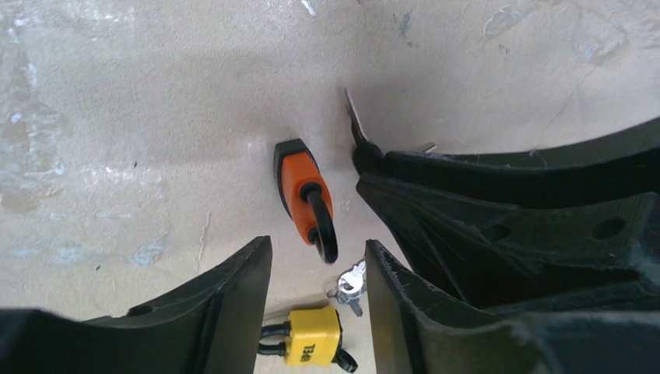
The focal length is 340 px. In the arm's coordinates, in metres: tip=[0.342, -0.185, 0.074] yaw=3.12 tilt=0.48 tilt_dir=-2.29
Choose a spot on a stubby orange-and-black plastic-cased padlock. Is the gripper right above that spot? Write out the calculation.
Stubby orange-and-black plastic-cased padlock: at (301, 183)
Going straight down, the gripper lands at: (317, 244)
Offset right in the picture: about -0.001 m
Offset up in the picture: about 0.021 m
Picture right, in the arm's axes = (cos(yaw), sin(yaw)) = (cos(3.12), sin(3.12)) = (-1.000, 0.022)
Picture up, in the arm's axes = (-sin(yaw), cos(yaw)) = (-0.022, -1.000)
Move = offset right * picture right + offset up * picture up = -0.001 * (-1.000, 0.022) + 0.021 * (-0.022, -1.000) = (0.001, -0.021) m
Goal = tip + move = (0.342, -0.185) + (0.001, -0.021) = (0.343, -0.206) m
Distance to move = sqrt(0.001^2 + (-0.021)^2) = 0.021 m
Lined up (within 0.02 m)? 0.021 >= 0.02, so no
